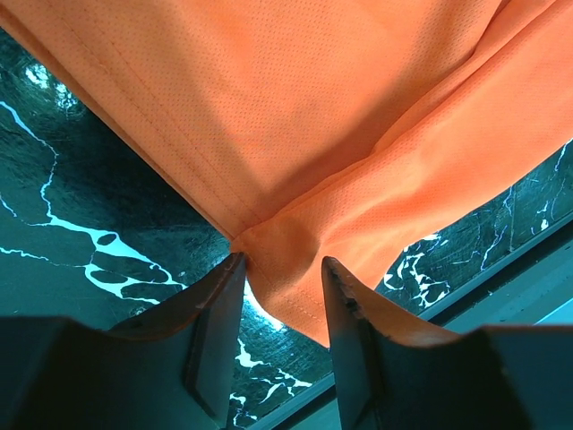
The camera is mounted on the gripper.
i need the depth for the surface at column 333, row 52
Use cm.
12.4 centimeters
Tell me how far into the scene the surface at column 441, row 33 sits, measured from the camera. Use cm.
13.3 centimeters
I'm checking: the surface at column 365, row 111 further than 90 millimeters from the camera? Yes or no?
yes
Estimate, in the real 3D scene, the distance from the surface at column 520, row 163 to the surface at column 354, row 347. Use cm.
16.7 centimeters
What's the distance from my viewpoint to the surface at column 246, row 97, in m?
0.120 meters
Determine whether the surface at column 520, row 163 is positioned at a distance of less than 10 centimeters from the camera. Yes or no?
no
